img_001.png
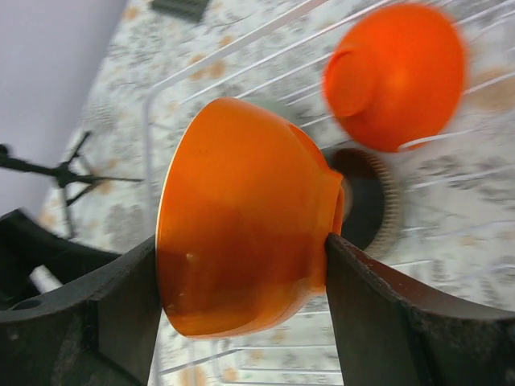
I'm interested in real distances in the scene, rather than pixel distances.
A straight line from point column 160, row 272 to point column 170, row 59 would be 48.0 centimetres long.
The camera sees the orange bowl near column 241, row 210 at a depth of 11.7 centimetres.
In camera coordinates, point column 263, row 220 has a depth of 11.9 centimetres.
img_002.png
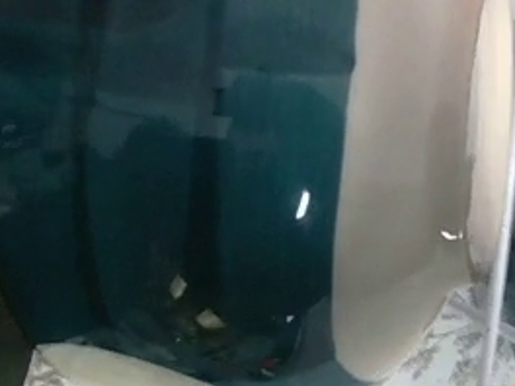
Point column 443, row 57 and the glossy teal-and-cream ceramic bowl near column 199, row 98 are 3.3 centimetres apart.
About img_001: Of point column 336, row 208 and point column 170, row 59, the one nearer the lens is point column 336, row 208.
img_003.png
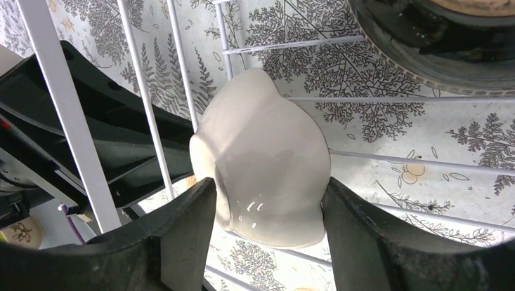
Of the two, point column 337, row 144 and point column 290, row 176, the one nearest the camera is point column 290, row 176.
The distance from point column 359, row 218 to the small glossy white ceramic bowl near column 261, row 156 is 5.2 centimetres.
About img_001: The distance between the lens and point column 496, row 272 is 27.3 centimetres.
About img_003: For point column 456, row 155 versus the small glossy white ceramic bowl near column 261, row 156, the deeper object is point column 456, row 155.
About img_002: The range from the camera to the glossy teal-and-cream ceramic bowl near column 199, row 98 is 10.1 centimetres.
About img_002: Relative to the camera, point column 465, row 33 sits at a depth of 11.1 centimetres.
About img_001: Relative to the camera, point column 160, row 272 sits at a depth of 11.9 centimetres.
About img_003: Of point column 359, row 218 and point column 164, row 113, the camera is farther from point column 164, row 113.
